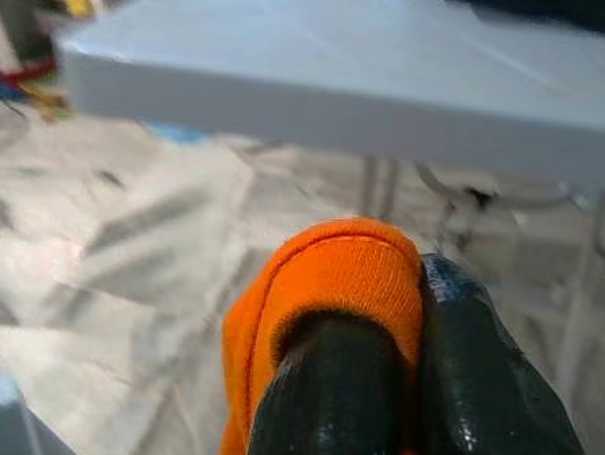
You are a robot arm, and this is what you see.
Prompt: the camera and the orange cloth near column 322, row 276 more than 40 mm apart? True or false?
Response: true

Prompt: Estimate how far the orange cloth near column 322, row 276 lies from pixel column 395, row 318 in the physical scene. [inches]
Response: 0.4 in

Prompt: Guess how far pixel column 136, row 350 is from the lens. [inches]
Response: 44.3 in

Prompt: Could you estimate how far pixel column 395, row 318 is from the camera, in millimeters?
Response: 68 mm

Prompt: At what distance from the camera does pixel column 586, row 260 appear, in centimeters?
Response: 81.0 cm

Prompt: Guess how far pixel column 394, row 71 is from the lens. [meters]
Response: 0.334 m

